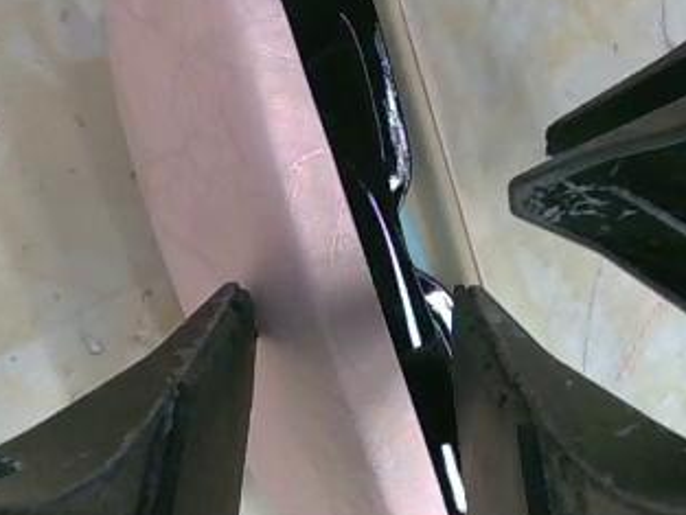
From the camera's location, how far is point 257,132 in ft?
0.447

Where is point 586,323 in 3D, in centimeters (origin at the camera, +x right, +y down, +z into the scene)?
(8.2, 2.2, 29.0)

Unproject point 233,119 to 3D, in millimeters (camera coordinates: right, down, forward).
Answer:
(-18, -23, 139)

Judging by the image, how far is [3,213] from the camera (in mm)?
184

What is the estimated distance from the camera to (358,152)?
0.181 meters

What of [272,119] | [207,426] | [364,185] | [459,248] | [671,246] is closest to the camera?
[207,426]

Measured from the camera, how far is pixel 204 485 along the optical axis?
9.9 centimetres

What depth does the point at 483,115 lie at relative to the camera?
25.7 cm

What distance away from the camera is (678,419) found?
0.323 metres

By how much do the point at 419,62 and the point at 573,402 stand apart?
0.523 feet

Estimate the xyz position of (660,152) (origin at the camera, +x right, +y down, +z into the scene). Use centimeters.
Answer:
(7.0, -2.3, 18.7)

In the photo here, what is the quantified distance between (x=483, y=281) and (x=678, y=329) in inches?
3.96

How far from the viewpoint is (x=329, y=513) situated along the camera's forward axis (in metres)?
0.172

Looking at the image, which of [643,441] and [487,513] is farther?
[487,513]

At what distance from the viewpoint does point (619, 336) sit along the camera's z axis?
0.985 ft

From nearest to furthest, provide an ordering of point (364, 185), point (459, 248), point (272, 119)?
point (272, 119) < point (364, 185) < point (459, 248)

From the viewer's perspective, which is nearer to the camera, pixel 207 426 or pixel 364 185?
pixel 207 426

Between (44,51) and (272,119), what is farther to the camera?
(44,51)

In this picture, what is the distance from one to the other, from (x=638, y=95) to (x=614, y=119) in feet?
0.035

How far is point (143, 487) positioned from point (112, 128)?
13.4cm

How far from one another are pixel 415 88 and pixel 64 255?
0.107 meters

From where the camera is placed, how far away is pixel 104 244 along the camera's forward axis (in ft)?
0.646

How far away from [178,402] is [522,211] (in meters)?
0.151
